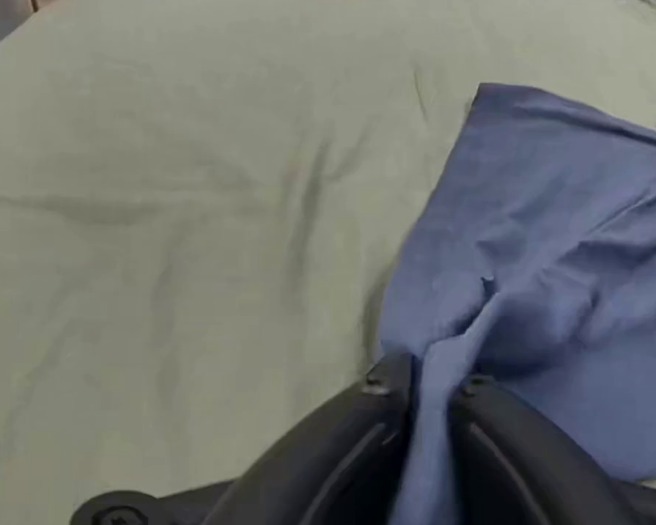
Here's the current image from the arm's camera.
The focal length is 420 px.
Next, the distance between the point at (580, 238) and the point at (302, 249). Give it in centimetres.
About 18.0cm, straight-line.

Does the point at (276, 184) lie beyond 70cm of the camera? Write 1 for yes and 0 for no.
0

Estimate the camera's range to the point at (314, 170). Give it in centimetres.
That's 32.4cm.

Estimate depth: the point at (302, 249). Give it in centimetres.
Approximately 27.5cm.

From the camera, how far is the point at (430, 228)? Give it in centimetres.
It's roughly 27.2cm from the lens.

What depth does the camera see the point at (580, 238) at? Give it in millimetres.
That's 228mm.

